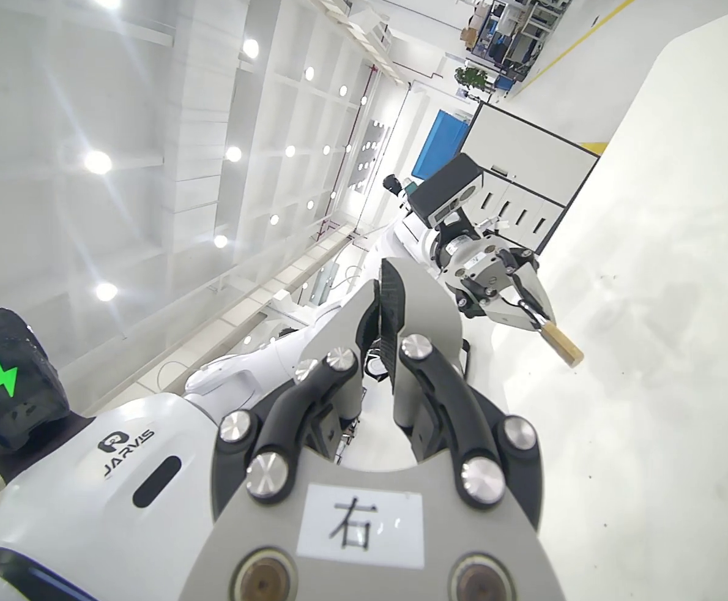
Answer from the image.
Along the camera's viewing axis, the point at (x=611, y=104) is 1.901 meters out.
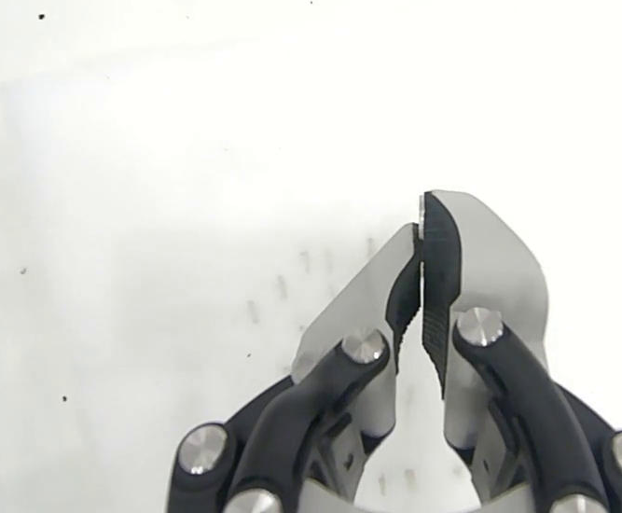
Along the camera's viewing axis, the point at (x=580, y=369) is 0.169 meters out.
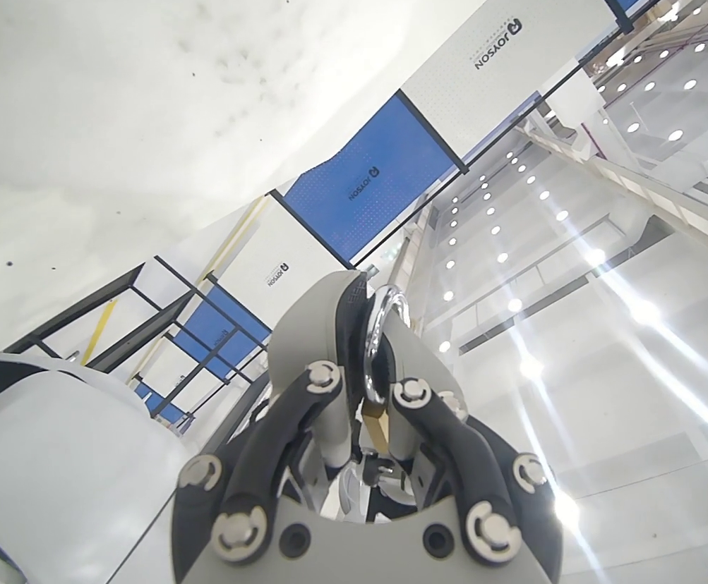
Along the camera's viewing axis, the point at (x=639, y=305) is 7.482 meters out.
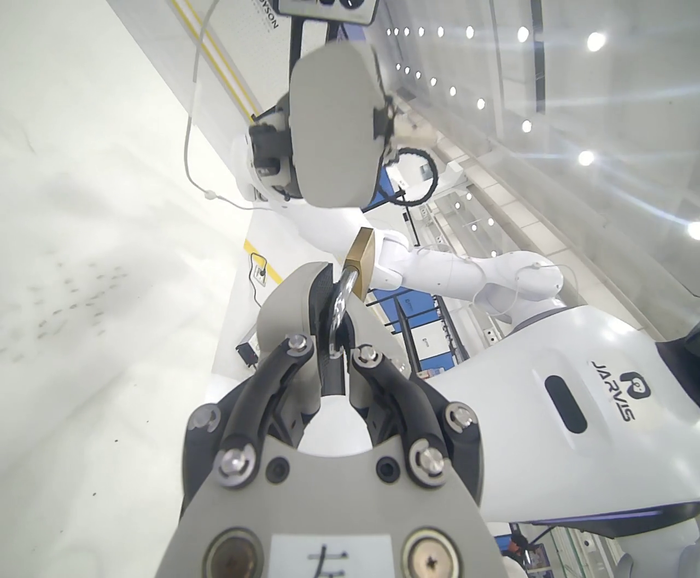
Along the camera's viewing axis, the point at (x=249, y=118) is 2.773 meters out.
